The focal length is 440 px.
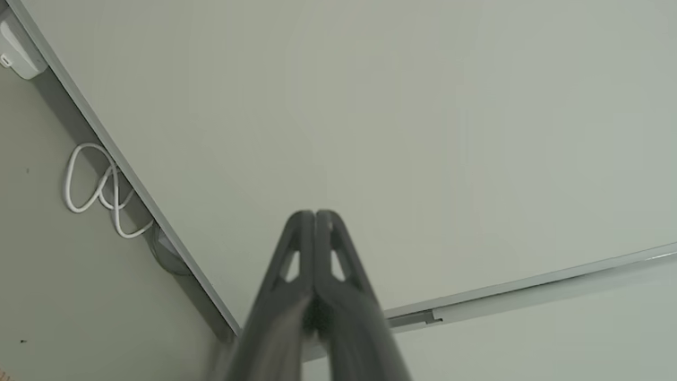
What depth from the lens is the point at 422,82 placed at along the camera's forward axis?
67.5 centimetres

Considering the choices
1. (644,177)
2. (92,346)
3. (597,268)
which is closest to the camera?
(92,346)

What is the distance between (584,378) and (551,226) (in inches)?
17.83

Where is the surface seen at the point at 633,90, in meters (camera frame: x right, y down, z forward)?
(0.450, -0.152, 0.669)

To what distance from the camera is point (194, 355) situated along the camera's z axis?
912 mm

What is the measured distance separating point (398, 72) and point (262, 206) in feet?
1.106

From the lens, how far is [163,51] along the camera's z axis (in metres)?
0.657

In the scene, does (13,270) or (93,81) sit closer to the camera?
(13,270)

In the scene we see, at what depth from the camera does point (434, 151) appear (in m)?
0.736

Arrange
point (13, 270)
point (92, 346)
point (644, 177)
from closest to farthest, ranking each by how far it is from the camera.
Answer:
point (13, 270), point (92, 346), point (644, 177)

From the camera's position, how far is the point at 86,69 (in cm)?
67.4

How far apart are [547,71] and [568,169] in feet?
0.597

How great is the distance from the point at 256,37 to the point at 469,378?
879 millimetres

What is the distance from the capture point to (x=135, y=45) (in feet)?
2.145

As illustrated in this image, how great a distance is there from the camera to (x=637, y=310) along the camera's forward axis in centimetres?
89.1

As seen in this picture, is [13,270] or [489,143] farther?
[489,143]

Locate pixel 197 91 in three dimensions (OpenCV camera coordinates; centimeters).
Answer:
(-22.3, -15.7, 69.0)

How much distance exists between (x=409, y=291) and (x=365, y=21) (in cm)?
53.7

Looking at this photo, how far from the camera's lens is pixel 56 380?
1.937ft

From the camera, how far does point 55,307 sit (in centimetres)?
62.4

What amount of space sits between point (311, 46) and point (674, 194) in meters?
0.669

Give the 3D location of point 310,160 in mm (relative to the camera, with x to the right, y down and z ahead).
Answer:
(-47, -52, 749)

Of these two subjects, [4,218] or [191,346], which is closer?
[4,218]
